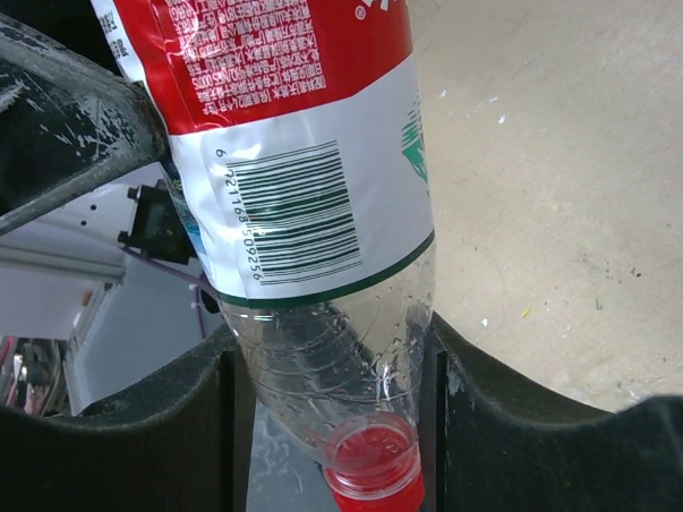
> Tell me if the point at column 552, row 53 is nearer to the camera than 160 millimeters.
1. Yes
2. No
2
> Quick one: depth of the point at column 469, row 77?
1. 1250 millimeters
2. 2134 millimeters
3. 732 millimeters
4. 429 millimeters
4
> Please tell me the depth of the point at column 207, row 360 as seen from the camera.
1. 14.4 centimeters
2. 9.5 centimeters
2
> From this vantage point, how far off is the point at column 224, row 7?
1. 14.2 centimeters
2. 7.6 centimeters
2
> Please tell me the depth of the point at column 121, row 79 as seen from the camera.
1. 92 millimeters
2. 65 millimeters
1
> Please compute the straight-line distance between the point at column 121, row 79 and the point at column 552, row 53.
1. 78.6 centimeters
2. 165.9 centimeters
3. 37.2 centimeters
3
